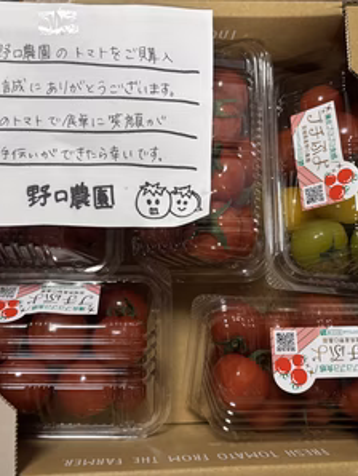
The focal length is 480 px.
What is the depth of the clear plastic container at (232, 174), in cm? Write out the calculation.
Endpoints: (216, 41), (202, 279)
Real size ≈ 15.2 cm
Size in pixels = √((216 − 202)² + (279 − 41)²) = 238 px
Depth = focal length × real size ÷ size in pixels = 480 × 15.2 ÷ 238 = 30.7 cm
